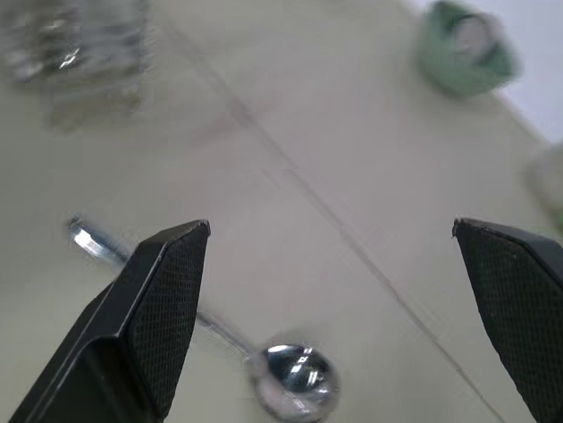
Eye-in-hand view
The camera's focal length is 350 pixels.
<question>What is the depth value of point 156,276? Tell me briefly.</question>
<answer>Looks like 68 mm.</answer>
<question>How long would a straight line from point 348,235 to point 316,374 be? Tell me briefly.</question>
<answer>Roughly 120 mm.</answer>
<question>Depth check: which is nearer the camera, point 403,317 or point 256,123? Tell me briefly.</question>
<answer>point 403,317</answer>
